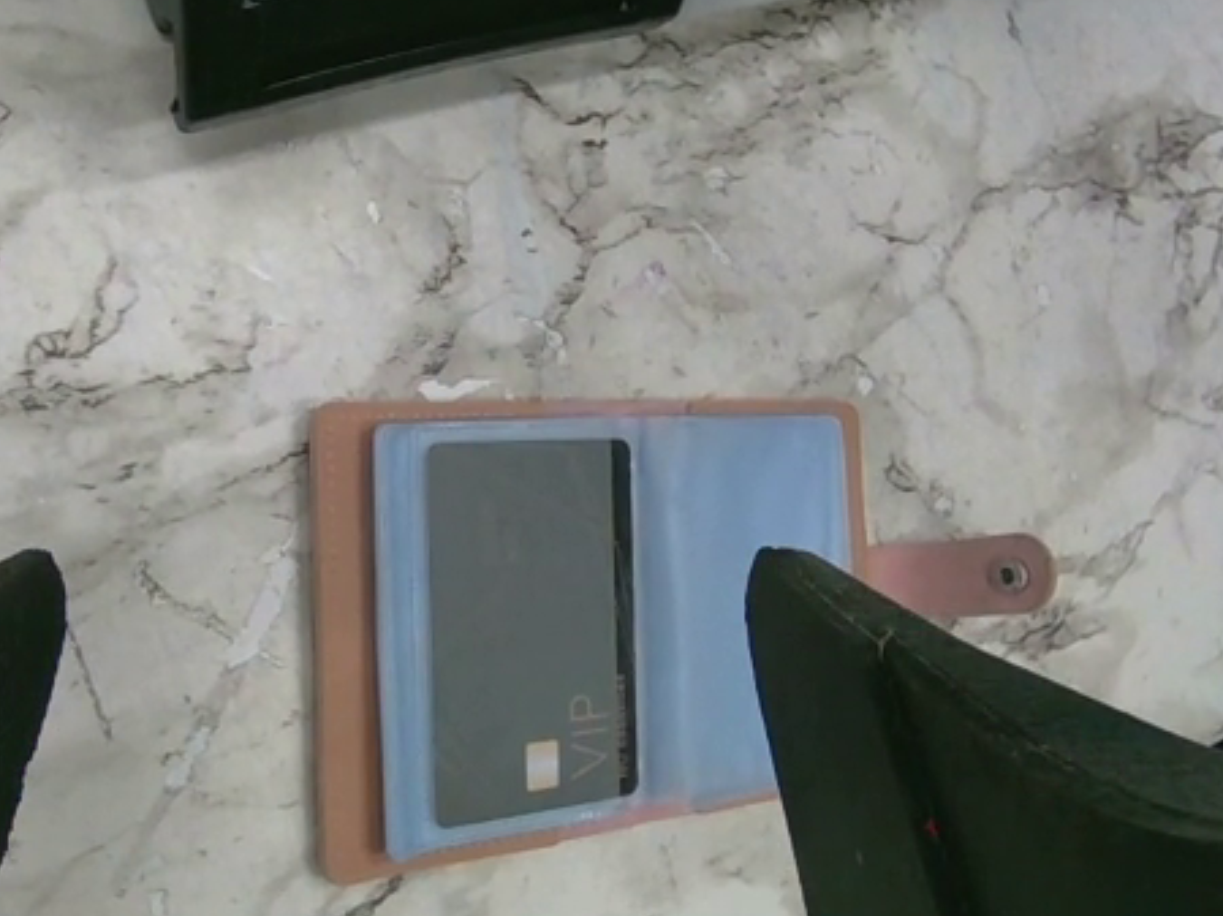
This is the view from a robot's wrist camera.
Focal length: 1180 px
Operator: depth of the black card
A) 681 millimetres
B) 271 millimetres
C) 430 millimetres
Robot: B
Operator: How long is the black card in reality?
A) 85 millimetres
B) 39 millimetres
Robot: A
